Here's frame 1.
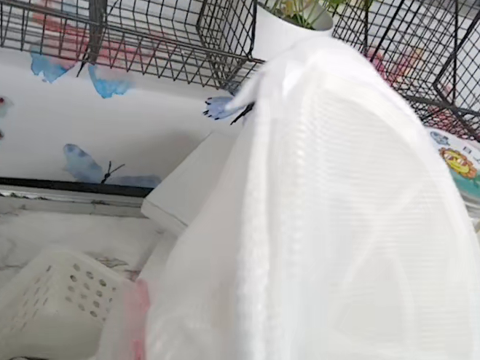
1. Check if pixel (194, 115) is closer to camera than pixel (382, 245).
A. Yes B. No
B. No
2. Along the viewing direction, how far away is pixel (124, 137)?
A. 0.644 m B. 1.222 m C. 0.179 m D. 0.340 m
A. 0.644 m
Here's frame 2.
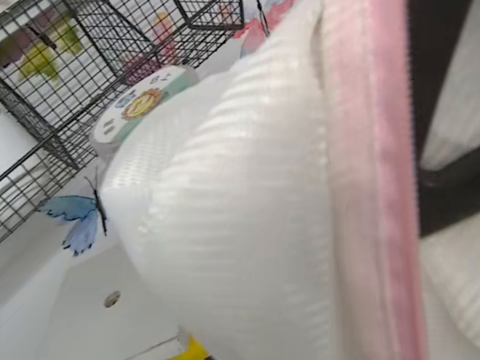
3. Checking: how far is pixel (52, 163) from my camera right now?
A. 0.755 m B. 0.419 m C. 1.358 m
B. 0.419 m
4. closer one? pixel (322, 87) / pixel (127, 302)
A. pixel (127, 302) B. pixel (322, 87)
B. pixel (322, 87)
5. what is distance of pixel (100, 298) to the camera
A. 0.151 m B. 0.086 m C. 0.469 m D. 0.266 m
C. 0.469 m
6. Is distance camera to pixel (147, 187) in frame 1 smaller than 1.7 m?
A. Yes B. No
A. Yes
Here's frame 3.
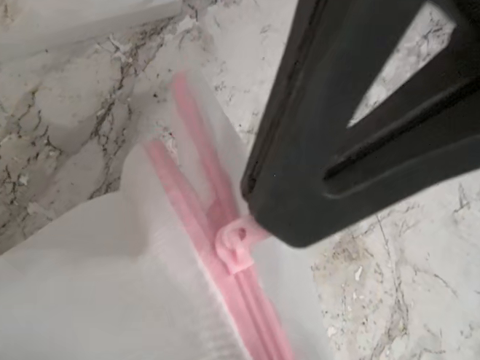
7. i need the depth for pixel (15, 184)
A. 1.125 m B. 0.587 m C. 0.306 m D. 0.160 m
C. 0.306 m
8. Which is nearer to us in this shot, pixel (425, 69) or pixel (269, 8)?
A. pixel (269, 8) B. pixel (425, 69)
B. pixel (425, 69)
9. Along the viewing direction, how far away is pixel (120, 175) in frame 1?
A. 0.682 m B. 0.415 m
A. 0.682 m
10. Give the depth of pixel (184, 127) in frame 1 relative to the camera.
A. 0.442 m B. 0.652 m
B. 0.652 m
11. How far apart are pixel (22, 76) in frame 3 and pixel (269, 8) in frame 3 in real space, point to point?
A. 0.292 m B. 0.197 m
B. 0.197 m
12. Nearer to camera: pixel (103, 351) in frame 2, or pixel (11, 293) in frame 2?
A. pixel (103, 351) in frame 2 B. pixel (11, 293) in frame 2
A. pixel (103, 351) in frame 2
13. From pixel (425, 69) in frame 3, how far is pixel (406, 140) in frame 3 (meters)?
0.018 m
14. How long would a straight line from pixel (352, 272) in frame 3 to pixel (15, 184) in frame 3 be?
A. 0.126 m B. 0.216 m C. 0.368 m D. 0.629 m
B. 0.216 m
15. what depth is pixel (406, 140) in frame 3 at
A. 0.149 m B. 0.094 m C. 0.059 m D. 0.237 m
B. 0.094 m
